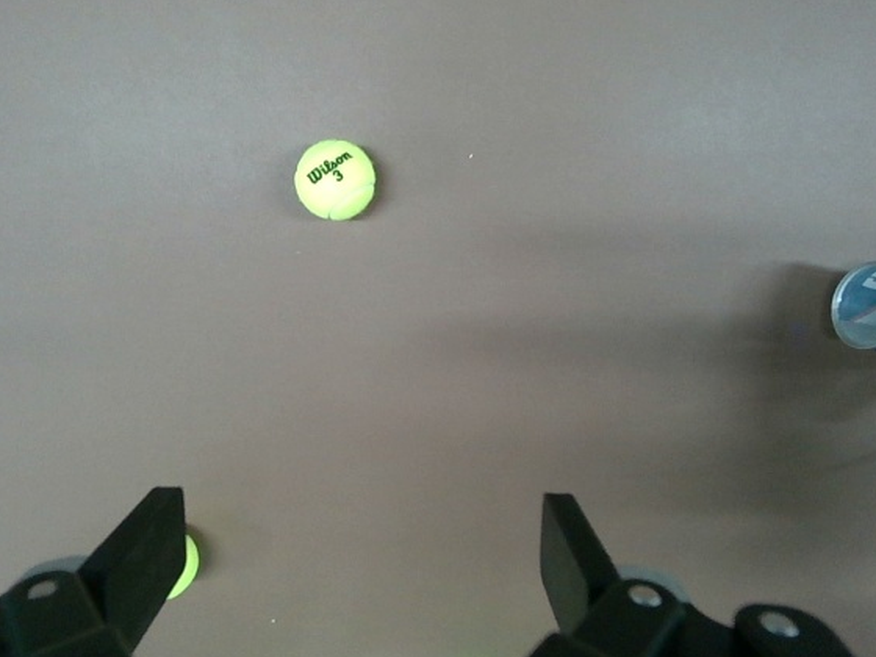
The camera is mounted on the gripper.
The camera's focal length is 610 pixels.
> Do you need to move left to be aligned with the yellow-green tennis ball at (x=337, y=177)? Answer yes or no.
yes
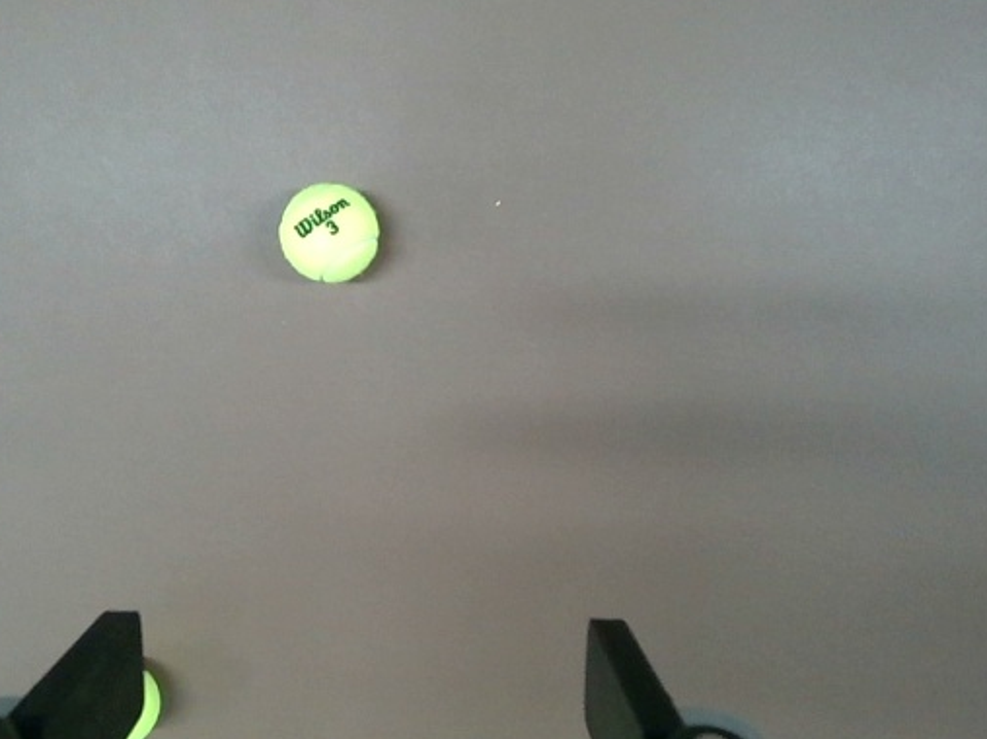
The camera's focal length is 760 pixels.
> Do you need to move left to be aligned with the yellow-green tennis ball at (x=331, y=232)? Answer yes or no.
yes
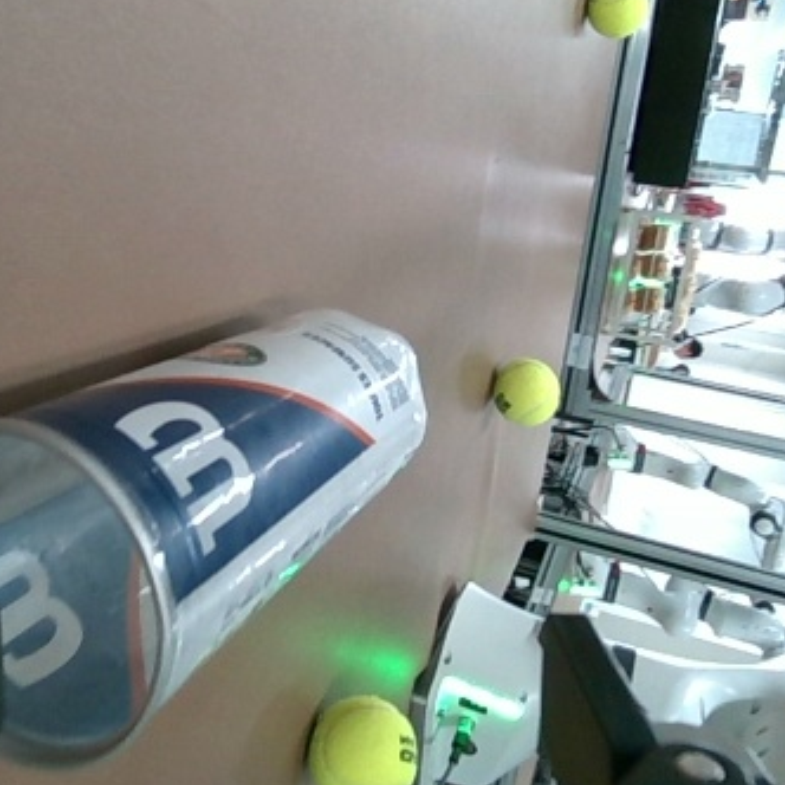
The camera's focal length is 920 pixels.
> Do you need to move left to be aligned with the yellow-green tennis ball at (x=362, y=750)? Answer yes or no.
no
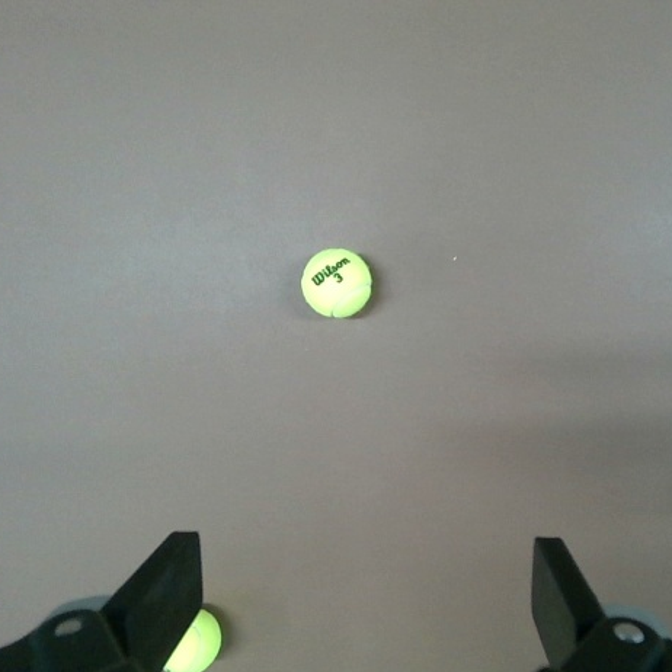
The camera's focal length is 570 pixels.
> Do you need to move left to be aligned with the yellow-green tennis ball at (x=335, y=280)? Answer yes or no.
yes
